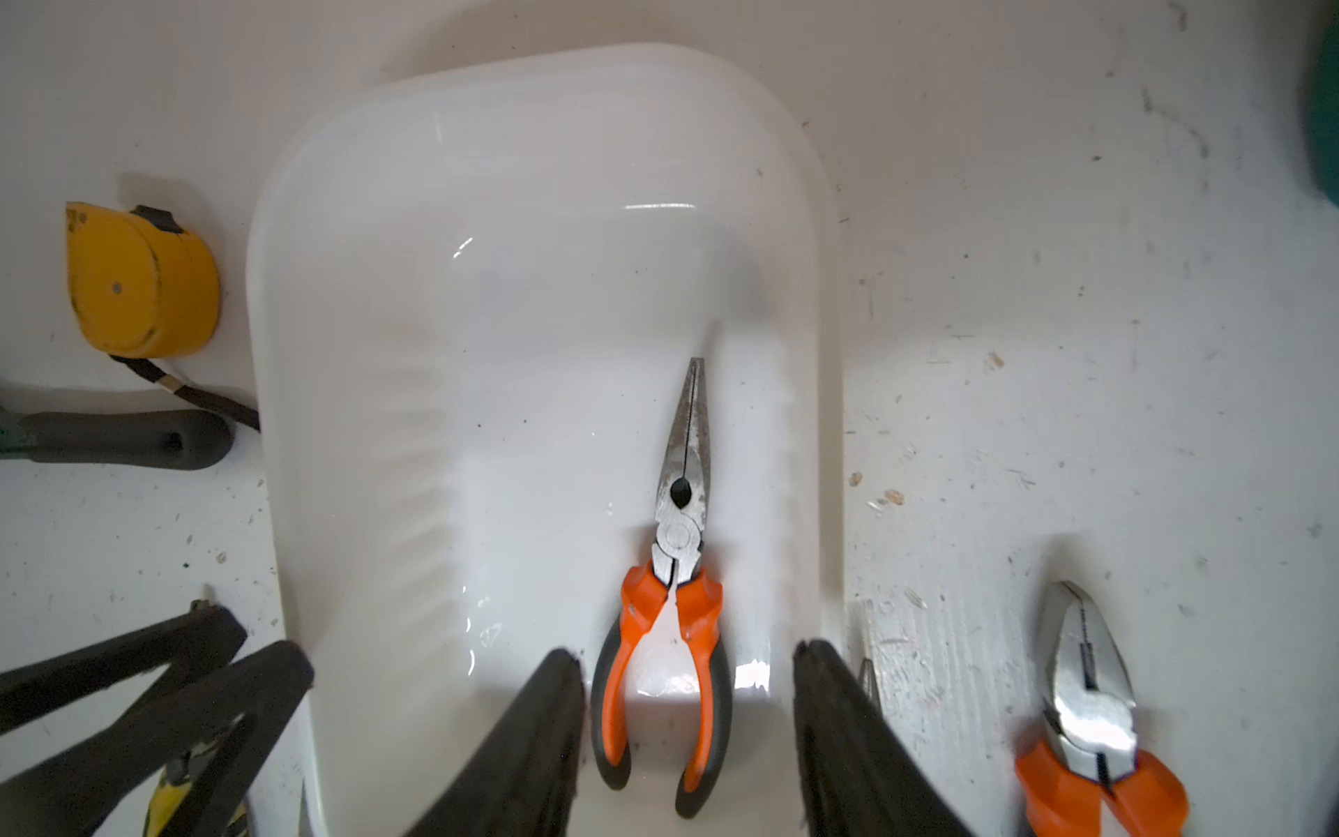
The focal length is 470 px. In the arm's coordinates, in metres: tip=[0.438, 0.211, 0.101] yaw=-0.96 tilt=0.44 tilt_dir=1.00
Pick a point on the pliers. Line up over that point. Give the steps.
Pliers: at (685, 472)
Where the gripper would land: (719, 536)
Gap right in the image: about -0.013 m
Gap up in the image: about 0.024 m
Image right, in the arm's axes = (cos(yaw), sin(yaw)) = (cos(-0.96), sin(-0.96)) = (0.574, -0.819)
Image up, in the arm's axes = (-sin(yaw), cos(yaw)) = (0.819, 0.574)
Move = gap right * image right + gap up * image up = -0.013 * (0.574, -0.819) + 0.024 * (0.819, 0.574) = (0.012, 0.024) m
Goal = tip + move = (0.438, 0.211) + (0.012, 0.024) = (0.450, 0.235) m
Distance to move = sqrt(0.012^2 + 0.024^2) = 0.027 m
Lined up to begin with (within 0.02 m)? 0.027 >= 0.02, so no
